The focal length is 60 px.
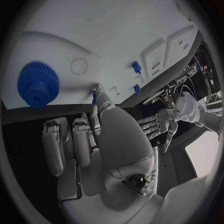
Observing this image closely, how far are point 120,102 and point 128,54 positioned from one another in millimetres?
229

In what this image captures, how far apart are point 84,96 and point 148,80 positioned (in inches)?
8.99

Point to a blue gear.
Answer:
(38, 85)

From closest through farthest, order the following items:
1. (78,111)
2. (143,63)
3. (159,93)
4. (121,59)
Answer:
(121,59), (143,63), (78,111), (159,93)

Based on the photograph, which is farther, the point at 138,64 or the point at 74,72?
the point at 138,64

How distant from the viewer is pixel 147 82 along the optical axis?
215mm

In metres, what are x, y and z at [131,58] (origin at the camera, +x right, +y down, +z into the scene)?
(0.037, -0.077, 0.093)

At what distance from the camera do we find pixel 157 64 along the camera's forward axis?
0.384 feet

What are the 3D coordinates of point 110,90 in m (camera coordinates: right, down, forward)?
(0.001, -0.047, 0.166)

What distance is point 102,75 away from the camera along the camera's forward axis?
0.352 feet

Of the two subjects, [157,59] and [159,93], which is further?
[159,93]

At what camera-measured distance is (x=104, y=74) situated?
108 millimetres

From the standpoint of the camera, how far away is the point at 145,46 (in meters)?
0.076

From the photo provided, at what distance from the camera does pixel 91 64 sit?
7.8 cm

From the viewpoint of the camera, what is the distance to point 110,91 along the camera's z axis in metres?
0.169

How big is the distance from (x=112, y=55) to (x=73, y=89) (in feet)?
0.266

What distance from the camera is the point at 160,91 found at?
1402 millimetres

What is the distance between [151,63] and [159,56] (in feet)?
0.072
